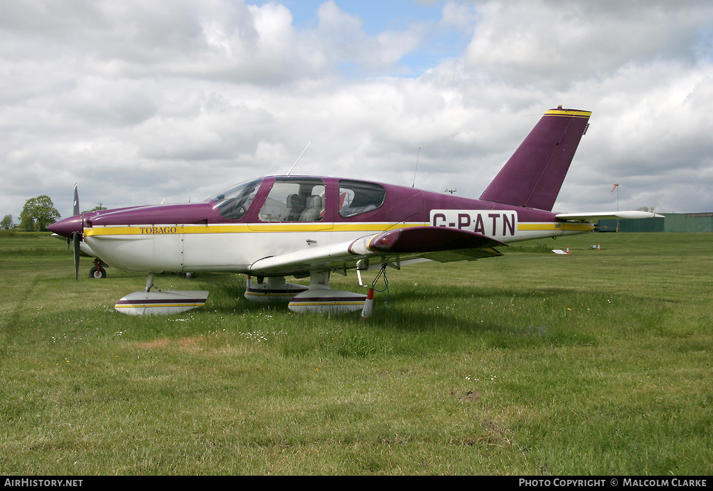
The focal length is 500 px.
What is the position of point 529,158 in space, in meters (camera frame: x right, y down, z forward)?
(3.38, -1.71, 9.82)

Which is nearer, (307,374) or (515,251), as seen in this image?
(307,374)

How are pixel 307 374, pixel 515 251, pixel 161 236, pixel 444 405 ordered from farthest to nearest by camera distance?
pixel 515 251, pixel 161 236, pixel 307 374, pixel 444 405

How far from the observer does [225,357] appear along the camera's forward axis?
516 cm

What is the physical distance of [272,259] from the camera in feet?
24.8

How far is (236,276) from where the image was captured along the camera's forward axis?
579 inches

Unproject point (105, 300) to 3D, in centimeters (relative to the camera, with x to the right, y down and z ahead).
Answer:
(-497, 108, 991)

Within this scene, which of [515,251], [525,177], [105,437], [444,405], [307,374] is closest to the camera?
[105,437]

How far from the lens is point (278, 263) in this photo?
7.23m

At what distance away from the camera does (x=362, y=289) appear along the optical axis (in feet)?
35.4

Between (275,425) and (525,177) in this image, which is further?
(525,177)

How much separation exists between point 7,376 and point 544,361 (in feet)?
16.4

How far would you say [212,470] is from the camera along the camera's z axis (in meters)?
2.78

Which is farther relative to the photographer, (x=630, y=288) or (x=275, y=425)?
(x=630, y=288)

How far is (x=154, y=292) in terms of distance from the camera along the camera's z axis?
25.8ft

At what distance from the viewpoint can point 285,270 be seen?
7605mm

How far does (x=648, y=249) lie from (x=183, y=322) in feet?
100

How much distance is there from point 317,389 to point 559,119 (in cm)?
803

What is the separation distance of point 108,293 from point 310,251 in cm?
631

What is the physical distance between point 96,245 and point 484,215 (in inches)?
249

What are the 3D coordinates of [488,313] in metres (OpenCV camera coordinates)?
(2.01, 1.03, 7.64)

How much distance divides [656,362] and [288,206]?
5.33 metres

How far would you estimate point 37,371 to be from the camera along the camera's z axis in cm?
462
